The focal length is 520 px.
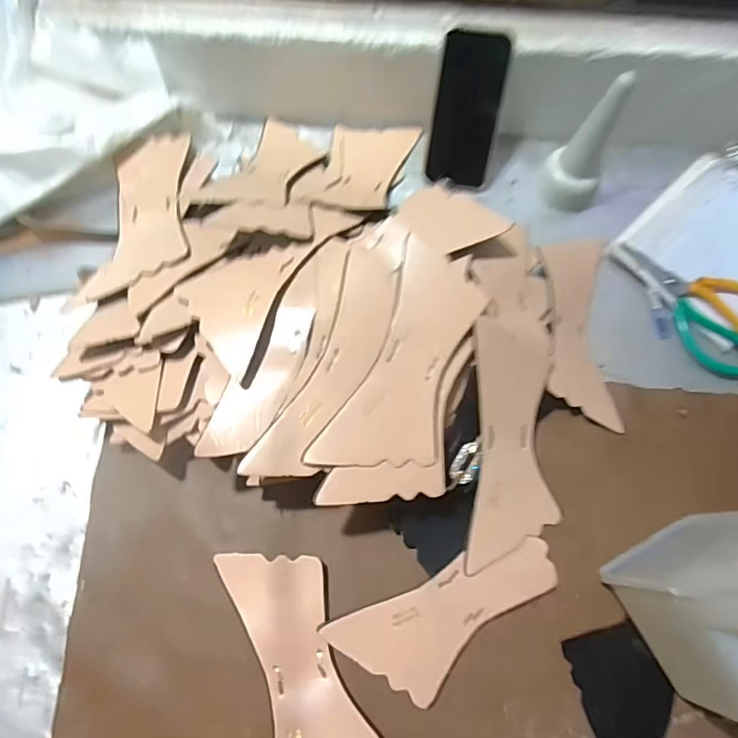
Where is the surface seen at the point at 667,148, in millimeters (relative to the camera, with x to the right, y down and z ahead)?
(367, -271, 644)

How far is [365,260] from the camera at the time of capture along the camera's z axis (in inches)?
19.09

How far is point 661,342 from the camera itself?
56.1 cm

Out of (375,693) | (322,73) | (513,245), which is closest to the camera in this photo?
(375,693)

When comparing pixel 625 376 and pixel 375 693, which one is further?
pixel 625 376

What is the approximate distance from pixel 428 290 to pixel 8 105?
481mm

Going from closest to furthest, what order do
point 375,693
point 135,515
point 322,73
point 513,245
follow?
1. point 375,693
2. point 135,515
3. point 513,245
4. point 322,73

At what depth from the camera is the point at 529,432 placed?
49.7 centimetres

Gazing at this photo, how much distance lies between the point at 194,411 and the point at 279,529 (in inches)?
5.23

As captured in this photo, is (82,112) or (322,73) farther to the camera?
(322,73)

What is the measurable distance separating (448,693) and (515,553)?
0.129m

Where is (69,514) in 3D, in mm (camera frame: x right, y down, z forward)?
(-274, 133, 480)

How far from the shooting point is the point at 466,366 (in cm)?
47.1

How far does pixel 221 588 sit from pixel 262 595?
0.125 feet

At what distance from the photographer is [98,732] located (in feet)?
1.391

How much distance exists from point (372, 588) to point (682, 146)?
63.2 cm

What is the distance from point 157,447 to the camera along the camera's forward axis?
1.511 ft

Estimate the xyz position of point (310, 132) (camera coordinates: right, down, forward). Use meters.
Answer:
(-0.073, -0.294, 0.649)

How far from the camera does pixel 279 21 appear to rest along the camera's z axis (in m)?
0.552

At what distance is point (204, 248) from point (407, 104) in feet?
1.064

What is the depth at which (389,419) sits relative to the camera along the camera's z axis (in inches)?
17.43

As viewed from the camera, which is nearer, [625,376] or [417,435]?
[417,435]

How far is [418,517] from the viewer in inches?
18.88
